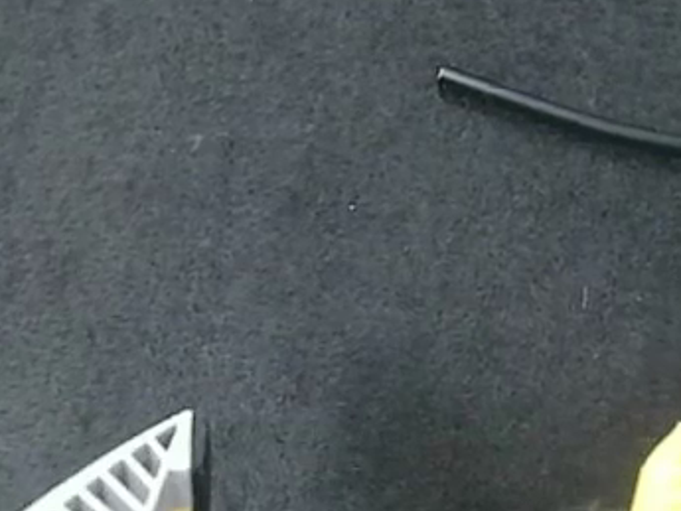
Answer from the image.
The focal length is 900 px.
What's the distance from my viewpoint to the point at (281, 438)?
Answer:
16.7 centimeters
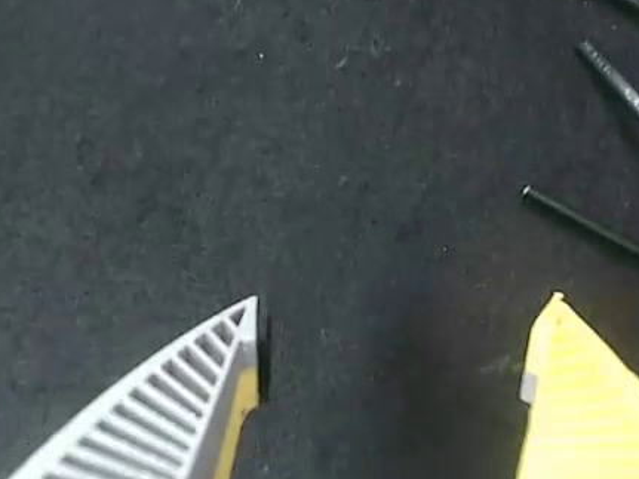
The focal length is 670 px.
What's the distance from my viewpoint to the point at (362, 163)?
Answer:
18.6 centimeters
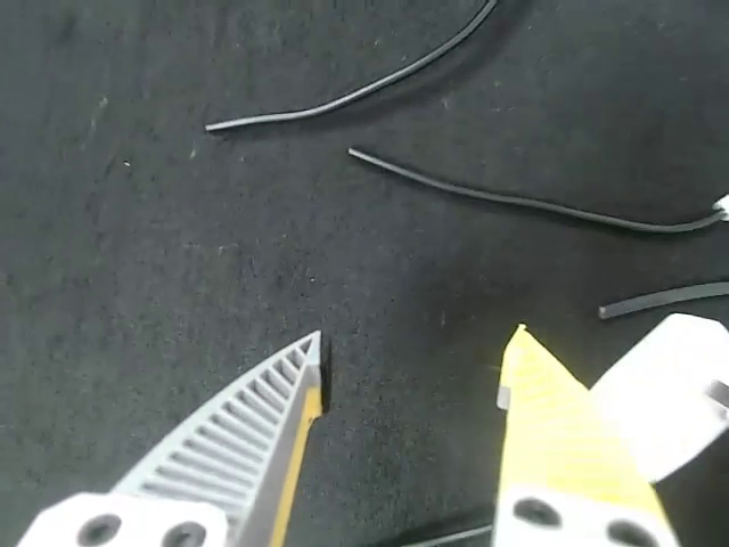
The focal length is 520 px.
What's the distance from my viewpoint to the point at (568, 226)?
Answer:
17.6 centimeters
